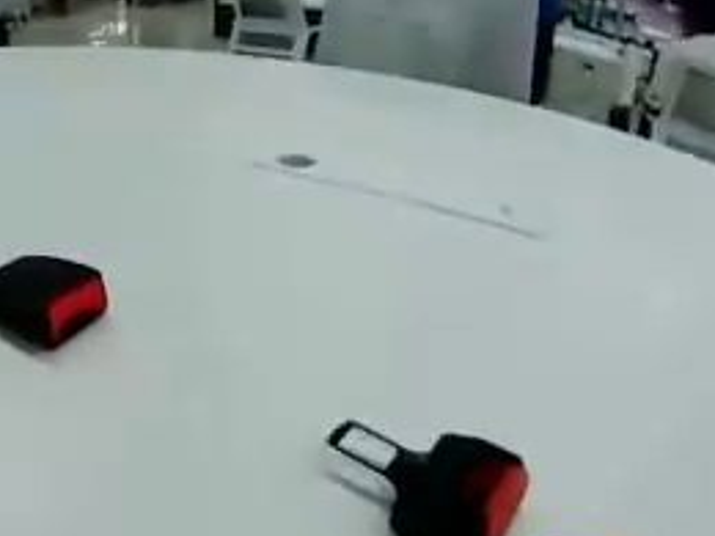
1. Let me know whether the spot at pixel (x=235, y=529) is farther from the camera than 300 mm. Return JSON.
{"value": false}
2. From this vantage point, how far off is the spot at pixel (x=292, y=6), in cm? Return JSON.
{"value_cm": 295.6}
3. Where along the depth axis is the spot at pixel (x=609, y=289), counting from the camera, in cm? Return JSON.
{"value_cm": 43.2}
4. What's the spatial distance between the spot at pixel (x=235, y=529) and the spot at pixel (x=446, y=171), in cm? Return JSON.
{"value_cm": 47.7}
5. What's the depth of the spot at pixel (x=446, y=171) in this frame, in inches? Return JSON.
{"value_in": 24.1}
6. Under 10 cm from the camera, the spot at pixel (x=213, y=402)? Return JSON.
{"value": false}
